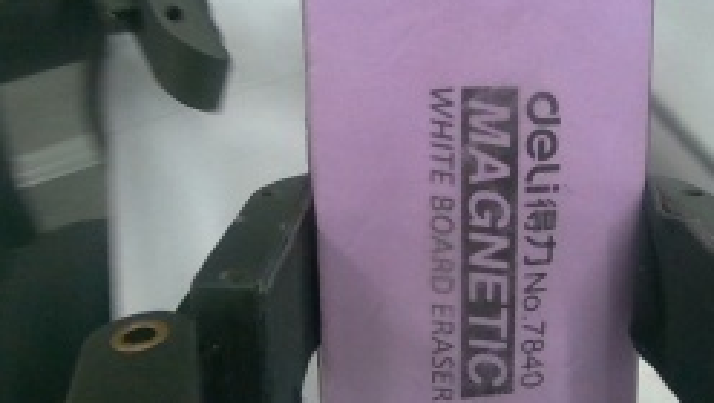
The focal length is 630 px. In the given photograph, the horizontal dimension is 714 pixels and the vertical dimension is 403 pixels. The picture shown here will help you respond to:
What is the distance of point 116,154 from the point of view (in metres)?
0.282

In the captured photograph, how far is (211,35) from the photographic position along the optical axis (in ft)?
0.546

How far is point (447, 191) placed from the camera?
0.090 m

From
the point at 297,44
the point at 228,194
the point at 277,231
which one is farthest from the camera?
the point at 297,44

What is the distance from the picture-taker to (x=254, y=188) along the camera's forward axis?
253mm

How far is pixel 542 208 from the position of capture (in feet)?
0.298

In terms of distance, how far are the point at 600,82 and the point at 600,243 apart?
0.024 metres

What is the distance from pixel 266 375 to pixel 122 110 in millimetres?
254

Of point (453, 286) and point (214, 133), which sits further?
point (214, 133)

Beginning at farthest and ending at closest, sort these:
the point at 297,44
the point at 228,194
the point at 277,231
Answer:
the point at 297,44
the point at 228,194
the point at 277,231

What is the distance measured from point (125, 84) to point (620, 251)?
10.89 inches

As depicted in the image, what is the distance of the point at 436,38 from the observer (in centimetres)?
8.8

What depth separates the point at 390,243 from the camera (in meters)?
0.092

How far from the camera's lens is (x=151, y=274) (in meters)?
0.235

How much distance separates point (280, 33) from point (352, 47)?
24.3cm

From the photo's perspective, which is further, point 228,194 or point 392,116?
point 228,194

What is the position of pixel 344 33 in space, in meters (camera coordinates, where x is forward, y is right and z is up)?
(0.089, -0.002, 0.024)

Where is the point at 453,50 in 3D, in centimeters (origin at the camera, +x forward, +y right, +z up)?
(8.8, 1.4, 2.2)

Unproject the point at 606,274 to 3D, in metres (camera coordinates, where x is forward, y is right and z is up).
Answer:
(0.091, 0.038, -0.011)

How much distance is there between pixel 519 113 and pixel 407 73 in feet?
0.057

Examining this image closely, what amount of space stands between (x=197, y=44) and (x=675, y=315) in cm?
12.9

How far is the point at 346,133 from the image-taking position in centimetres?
9.0

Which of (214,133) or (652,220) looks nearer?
(652,220)
